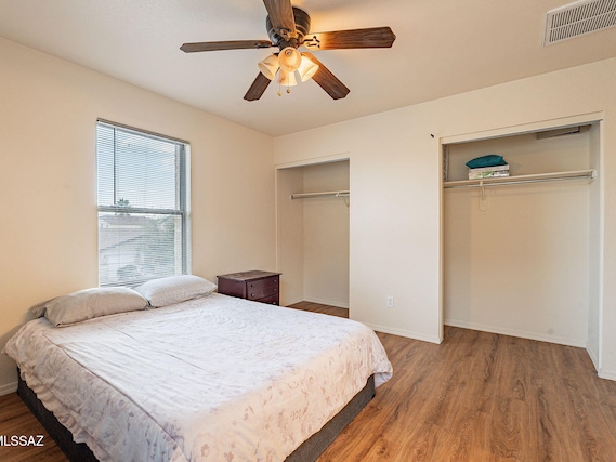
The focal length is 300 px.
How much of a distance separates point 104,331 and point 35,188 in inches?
50.6

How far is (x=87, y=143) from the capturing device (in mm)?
2565

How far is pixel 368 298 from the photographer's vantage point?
12.7ft

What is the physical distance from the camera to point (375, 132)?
3761 mm

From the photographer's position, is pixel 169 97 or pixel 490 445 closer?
pixel 490 445

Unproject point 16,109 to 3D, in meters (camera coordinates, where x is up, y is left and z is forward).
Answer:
(0.92, 2.20, 2.20)

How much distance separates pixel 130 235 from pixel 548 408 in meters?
3.68

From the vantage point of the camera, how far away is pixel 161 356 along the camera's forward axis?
1647 millimetres

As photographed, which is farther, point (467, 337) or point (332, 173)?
point (332, 173)

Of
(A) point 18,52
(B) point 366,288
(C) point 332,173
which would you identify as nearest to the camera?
(A) point 18,52

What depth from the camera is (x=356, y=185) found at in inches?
154

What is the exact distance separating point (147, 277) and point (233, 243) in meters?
1.15

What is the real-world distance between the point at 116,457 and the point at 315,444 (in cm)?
96

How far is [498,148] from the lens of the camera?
367 centimetres

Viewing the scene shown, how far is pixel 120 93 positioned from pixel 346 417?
3.31 metres

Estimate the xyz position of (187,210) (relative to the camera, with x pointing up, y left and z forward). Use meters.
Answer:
(0.23, 1.37, 3.39)

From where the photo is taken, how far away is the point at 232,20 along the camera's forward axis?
6.52ft

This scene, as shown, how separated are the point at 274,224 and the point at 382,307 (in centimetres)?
195

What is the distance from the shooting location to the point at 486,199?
3.72 m

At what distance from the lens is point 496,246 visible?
3676mm

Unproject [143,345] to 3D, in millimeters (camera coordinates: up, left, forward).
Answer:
(-694, 997, 1796)

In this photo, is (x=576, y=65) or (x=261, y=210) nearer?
(x=576, y=65)

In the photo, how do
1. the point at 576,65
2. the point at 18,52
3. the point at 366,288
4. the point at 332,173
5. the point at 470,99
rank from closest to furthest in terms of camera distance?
the point at 18,52 < the point at 576,65 < the point at 470,99 < the point at 366,288 < the point at 332,173
